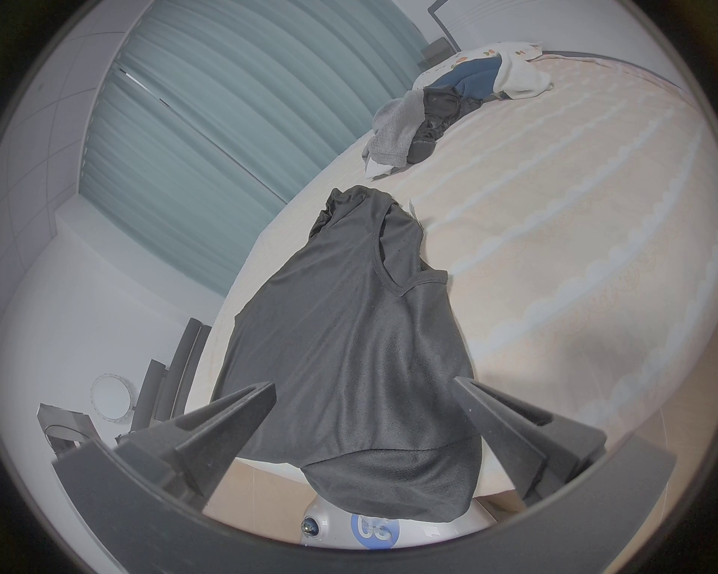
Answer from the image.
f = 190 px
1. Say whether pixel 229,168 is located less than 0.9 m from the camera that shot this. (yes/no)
no
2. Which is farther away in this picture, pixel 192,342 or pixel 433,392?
pixel 192,342
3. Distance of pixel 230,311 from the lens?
0.775 m
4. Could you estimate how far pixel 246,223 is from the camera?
1.699 m
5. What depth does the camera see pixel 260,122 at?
1.091 m
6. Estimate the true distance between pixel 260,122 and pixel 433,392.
1.829 m
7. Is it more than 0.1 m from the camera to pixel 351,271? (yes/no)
yes
